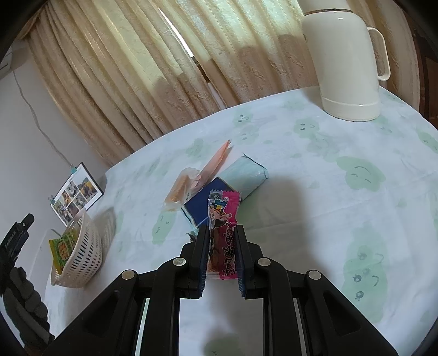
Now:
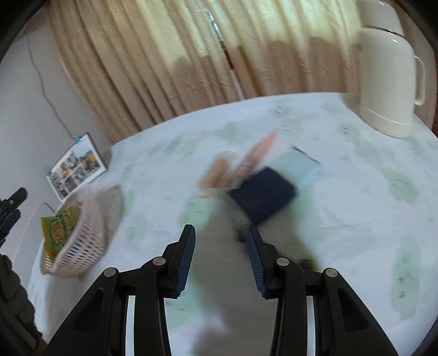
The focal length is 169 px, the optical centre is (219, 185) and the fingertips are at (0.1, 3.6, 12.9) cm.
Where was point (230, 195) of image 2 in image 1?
[185, 207]
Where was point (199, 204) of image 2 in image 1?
[167, 216]
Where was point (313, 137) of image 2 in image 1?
[267, 140]
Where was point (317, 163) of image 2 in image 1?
[261, 166]
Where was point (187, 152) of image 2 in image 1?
[162, 173]
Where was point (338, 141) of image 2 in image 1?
[292, 140]
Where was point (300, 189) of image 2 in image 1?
[244, 194]
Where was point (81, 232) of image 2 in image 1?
[81, 247]
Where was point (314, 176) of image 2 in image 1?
[257, 180]
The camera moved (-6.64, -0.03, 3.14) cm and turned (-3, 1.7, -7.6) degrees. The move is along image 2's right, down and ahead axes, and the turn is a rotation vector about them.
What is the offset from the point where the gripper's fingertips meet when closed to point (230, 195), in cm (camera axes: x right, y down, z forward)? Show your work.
Match in image 1: (185, 207)
Lens distortion: small
Without the rotation = (185, 207) rotated by (3, -1.7, 7.6) degrees = (178, 193)
Shift in x = 178 - 230 = -52 px
Pixels from centre = 178 - 219 = -41 px
Depth = (focal length × move right - pixels from centre × move ahead) / shift = (169 × (-6.64) - (-41) × 3.14) / (-52) = (-1122.16 - (-128.74)) / (-52) = -993.42 / (-52) = 19.1 cm
Right of the camera = (x - centre x) × depth / focal length = (230 - 219) × 19.1 / 169 = 1.2 cm
Down from the camera = (y - centre y) × depth / focal length = (195 - 185) × 19.1 / 169 = 1.1 cm
From the fingertips = (right, down, depth) - fingertips = (1.2, 1.1, 19.1) - (0.1, 3.6, 12.9) = (1.1, -2.5, 6.2) cm
Between the fingers? no
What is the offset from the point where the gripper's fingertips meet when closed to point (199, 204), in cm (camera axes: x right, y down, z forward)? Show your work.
Match in image 1: (167, 216)
Lens distortion: too large to triangulate
Depth ≈ 21.3 cm
Right of the camera = (x - centre x) × depth / focal length = (199 - 219) × 21.3 / 169 = -2.5 cm
Down from the camera = (y - centre y) × depth / focal length = (204 - 185) × 21.3 / 169 = 2.4 cm
From the fingertips = (right, down, depth) - fingertips = (-2.5, 2.4, 21.3) - (0.1, 3.6, 12.9) = (-2.6, -1.2, 8.4) cm
Between the fingers? no
